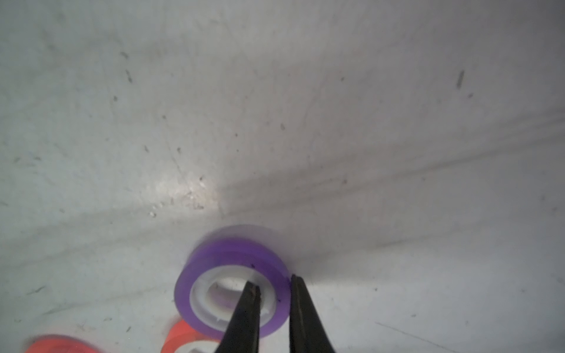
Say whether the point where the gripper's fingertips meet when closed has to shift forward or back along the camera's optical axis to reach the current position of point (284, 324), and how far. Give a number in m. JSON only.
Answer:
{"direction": "back", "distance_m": 0.029}

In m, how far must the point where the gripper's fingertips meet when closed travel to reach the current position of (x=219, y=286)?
0.029

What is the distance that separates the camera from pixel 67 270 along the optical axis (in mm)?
94

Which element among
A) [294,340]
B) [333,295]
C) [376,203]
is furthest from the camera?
[333,295]

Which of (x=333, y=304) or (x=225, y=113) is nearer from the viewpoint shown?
(x=225, y=113)

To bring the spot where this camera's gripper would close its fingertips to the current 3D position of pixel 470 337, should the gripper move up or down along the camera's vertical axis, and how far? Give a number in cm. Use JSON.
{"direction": "down", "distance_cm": 3.8}

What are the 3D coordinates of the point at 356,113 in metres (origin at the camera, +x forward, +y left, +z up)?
(0.069, -0.028, 0.021)

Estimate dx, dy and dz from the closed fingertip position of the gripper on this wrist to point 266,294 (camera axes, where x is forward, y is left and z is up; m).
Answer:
(-0.008, 0.005, 0.002)

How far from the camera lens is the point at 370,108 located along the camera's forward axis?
0.226 feet

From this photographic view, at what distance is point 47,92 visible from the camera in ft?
0.214

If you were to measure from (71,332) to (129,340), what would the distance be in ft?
0.102

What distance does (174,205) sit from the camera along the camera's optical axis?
0.269 feet

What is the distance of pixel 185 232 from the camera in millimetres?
87

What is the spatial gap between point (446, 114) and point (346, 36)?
0.145ft

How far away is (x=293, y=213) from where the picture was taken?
8.4 cm

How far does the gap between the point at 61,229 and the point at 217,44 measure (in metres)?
0.099

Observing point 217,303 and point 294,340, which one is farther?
point 217,303

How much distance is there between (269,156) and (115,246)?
3.16 inches

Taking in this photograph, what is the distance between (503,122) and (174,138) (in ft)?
0.390

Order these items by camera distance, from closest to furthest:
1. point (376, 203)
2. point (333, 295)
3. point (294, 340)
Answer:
point (294, 340) → point (376, 203) → point (333, 295)

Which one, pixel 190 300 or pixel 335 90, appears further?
pixel 190 300

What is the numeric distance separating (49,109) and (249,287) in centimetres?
9.5

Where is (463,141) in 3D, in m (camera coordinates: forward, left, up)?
(0.073, -0.070, 0.012)

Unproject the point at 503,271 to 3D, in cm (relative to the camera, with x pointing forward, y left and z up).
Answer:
(9.7, -11.3, -4.4)

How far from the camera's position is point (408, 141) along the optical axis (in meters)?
0.073

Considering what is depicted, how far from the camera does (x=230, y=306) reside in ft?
0.331

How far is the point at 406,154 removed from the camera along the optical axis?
0.075m
